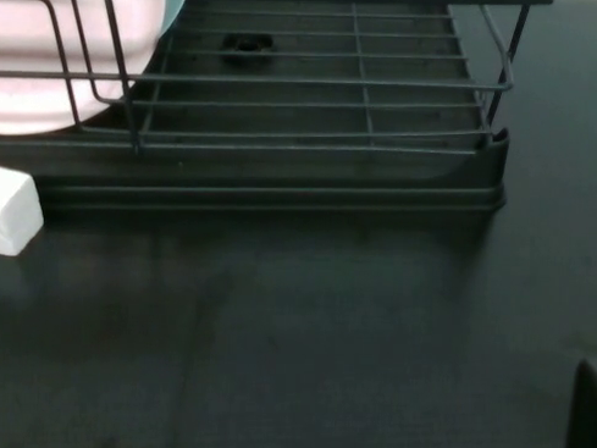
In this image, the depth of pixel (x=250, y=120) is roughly 46.2 cm.
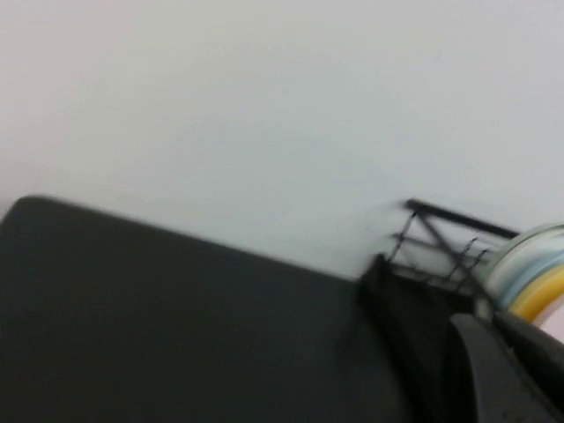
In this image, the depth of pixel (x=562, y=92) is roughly 66.9 cm.
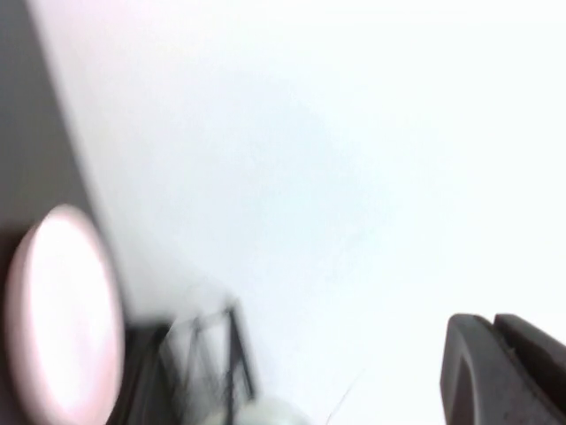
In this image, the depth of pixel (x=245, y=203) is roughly 70.3 cm.
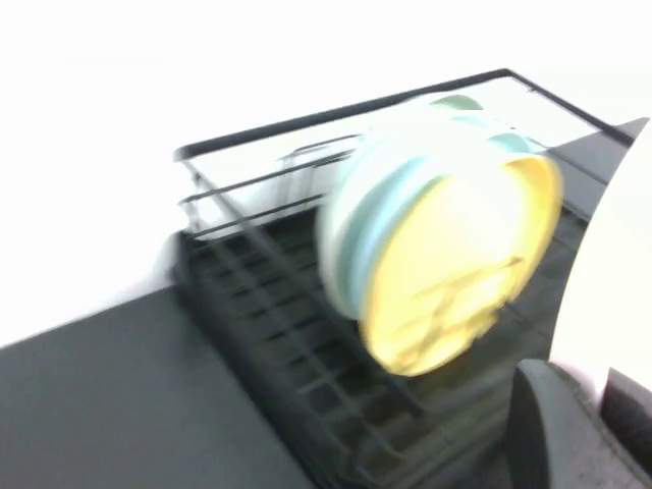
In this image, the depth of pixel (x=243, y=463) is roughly 45.0 cm.
